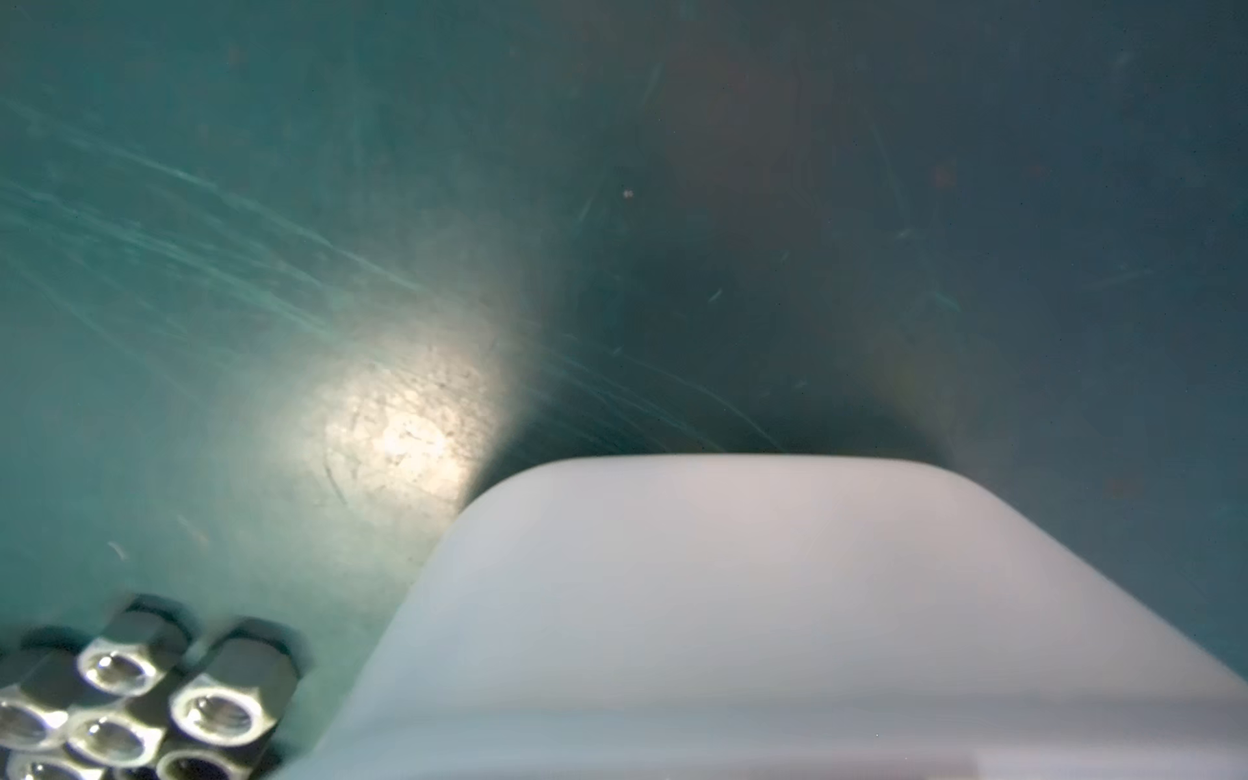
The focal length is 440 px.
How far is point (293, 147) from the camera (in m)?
0.077
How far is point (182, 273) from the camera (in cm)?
8.4
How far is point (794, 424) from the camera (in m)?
0.098
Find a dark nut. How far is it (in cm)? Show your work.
Location: (227, 705)
Edge pixels: (205, 665), (271, 727)
Size in the image = √((271 − 205)² + (727 − 665)²) = 91 px
Real size ≈ 2.4 cm
Depth = focal length × real size ÷ size in the image = 440 × 2.4 ÷ 91 = 11.6 cm
